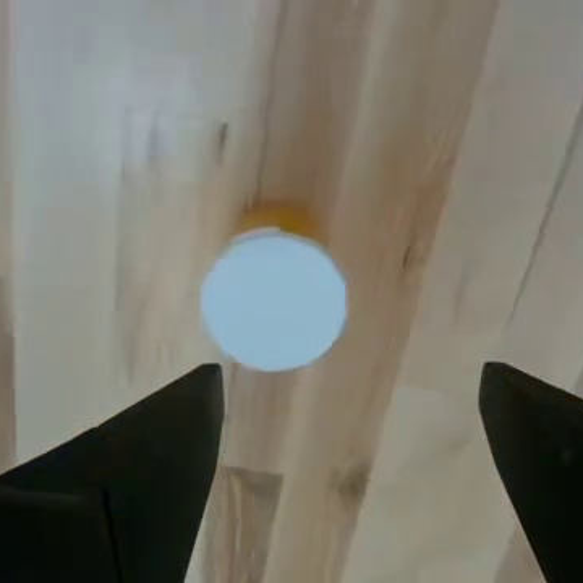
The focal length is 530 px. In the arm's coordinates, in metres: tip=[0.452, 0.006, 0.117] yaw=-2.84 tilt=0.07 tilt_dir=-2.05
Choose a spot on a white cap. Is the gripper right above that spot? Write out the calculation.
White cap: at (276, 282)
Going straight down, the gripper lands at: (335, 306)
Gap right in the image ≈ -0.018 m
Gap up in the image ≈ 0.008 m
Image right, in the arm's axes = (cos(yaw), sin(yaw)) = (cos(-2.84), sin(-2.84)) = (-0.955, -0.297)
Image up, in the arm's axes = (-sin(yaw), cos(yaw)) = (0.297, -0.955)
Move = gap right × image right + gap up × image up = -0.018 × (-0.955, -0.297) + 0.008 × (0.297, -0.955) = (0.020, -0.002) m
New position = tip + move = (0.452, 0.006) + (0.020, -0.002) = (0.472, 0.004) m
Length of the move = √(0.020² + (-0.002)²) = 0.02010 m
Lined up (within 0.02 m)? 0.02010 ≥ 0.02, so no
